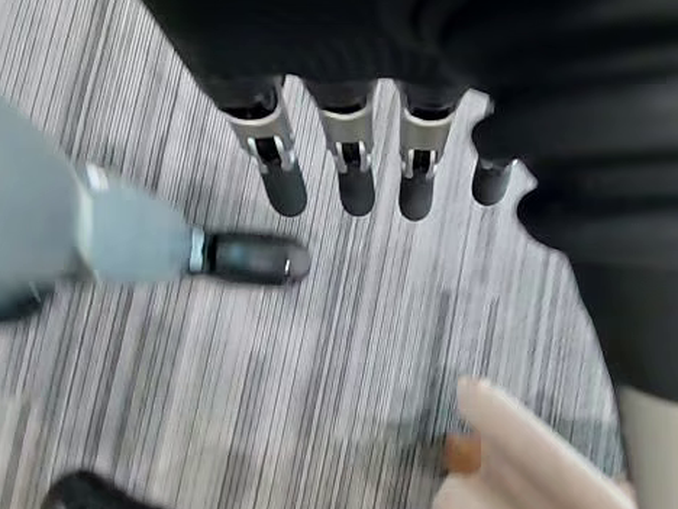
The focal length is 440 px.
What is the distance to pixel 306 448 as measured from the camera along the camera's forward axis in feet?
1.932

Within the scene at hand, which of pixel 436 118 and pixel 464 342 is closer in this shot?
pixel 436 118

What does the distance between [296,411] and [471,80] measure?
1.904ft

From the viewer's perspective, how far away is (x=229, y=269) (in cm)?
55.9

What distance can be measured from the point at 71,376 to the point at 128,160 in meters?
0.289

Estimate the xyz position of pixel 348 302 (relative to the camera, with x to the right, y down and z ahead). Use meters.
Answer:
(0.014, 0.065, 0.593)

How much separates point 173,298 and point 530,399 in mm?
499

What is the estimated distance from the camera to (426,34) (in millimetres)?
68

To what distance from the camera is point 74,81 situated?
2.107 feet

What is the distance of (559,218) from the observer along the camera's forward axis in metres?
0.062

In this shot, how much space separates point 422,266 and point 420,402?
183mm

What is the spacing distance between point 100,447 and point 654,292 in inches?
27.48

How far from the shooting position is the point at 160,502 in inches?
23.84

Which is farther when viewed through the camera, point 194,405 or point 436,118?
point 194,405

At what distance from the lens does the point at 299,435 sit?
0.591 m

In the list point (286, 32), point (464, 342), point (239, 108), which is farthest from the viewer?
point (464, 342)

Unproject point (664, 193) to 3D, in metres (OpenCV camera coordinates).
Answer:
(0.042, -0.008, 0.052)

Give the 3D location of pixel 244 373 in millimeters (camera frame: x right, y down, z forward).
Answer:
(-122, 157, 600)

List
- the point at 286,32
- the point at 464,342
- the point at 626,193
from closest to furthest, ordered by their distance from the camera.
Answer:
the point at 626,193, the point at 286,32, the point at 464,342

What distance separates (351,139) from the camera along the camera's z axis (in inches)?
6.07

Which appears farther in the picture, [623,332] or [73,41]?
[73,41]

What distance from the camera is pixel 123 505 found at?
1.836 ft

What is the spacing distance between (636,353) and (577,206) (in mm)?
27
